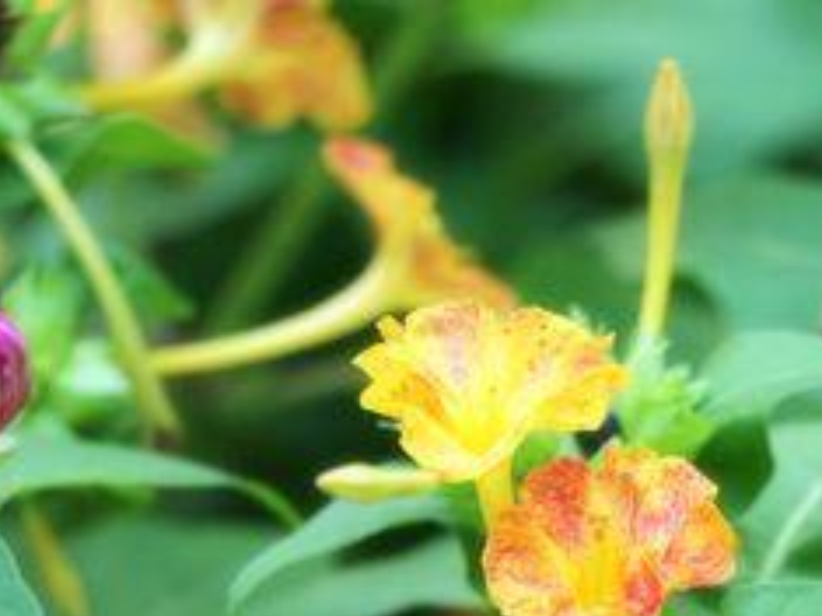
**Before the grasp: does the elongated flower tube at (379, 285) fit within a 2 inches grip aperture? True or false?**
True.

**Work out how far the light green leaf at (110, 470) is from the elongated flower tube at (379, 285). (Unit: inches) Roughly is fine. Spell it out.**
Three inches.

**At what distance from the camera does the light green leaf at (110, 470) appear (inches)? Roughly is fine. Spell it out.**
Nineteen inches.

